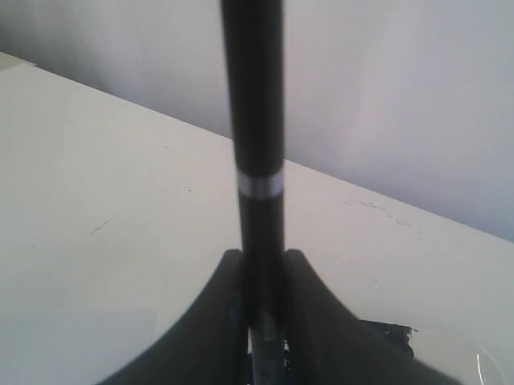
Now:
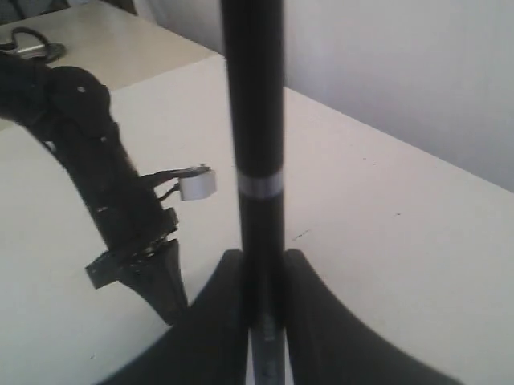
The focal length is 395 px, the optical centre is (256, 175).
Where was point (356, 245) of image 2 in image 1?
[152, 224]
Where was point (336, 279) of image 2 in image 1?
[132, 257]
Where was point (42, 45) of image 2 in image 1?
out of view
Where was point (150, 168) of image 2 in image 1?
out of view
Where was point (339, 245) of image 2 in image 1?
[137, 227]
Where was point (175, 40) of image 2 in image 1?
out of view
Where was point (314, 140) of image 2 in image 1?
[120, 138]
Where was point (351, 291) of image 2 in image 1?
[144, 264]
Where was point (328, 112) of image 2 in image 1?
[135, 110]
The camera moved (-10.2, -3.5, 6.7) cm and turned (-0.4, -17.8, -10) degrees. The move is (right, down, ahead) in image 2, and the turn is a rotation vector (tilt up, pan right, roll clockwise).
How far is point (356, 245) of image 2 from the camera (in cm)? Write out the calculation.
In image 1: (152, 224)
Lens distortion: small
Corrected for the turn = (152, 224) rotated by (0.4, 17.8, 10) degrees = (270, 212)
Shift in x = 270 - 356 = -86 px
Pixels from centre = 270 - 256 = 14 px
Depth = (focal length * move right - pixels from centre * move ahead) / shift = (395 * (-10.2) - 14 * 6.7) / (-86) = (-4029 - 93.8) / (-86) = -4122.8 / (-86) = 47.9 cm
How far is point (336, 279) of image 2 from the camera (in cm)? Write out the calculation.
In image 1: (132, 257)
Lens distortion: small
Corrected for the turn = (132, 257) rotated by (0.4, 17.8, 10) degrees = (247, 239)
Shift in x = 247 - 336 = -89 px
Pixels from centre = 247 - 256 = -9 px
Depth = (focal length * move right - pixels from centre * move ahead) / shift = (395 * (-10.2) - (-9) * 6.7) / (-89) = (-4029 - (-60.3)) / (-89) = -3968.7 / (-89) = 44.6 cm
